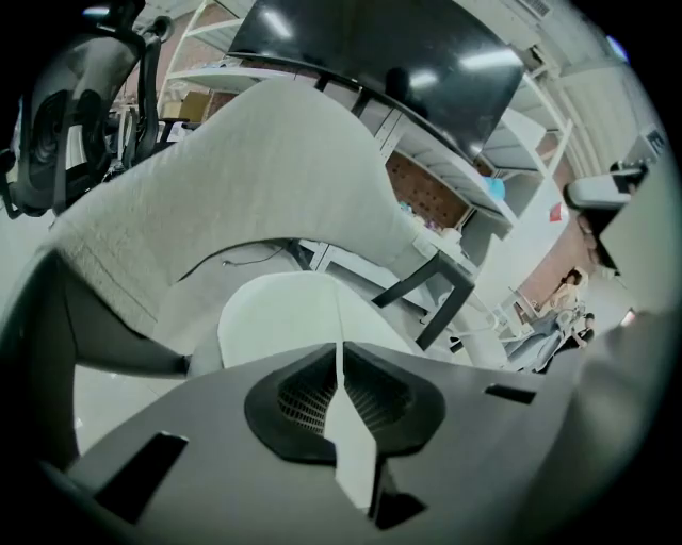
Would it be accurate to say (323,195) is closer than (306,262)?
Yes

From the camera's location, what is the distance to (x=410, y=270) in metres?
0.350

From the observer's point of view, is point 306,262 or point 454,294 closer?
point 454,294

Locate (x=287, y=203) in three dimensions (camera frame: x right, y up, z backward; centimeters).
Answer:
(-8.3, 10.4, -23.9)

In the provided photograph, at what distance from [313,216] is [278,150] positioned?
130 mm

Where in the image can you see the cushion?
(289, 320)

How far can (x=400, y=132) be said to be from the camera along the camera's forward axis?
59.6 cm

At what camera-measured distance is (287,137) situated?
0.586ft

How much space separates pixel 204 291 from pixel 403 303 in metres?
1.320

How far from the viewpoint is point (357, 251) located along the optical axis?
0.367 meters

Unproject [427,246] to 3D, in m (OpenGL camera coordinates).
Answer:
(0.192, 0.049, -0.320)

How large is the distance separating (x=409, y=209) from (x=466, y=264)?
0.516 meters

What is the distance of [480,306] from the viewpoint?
0.883 metres

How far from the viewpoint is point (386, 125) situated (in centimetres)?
58.0

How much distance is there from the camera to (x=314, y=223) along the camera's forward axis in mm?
299

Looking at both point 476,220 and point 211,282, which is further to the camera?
point 476,220

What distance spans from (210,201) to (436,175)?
1512 millimetres

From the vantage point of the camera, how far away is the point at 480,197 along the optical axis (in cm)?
88.9
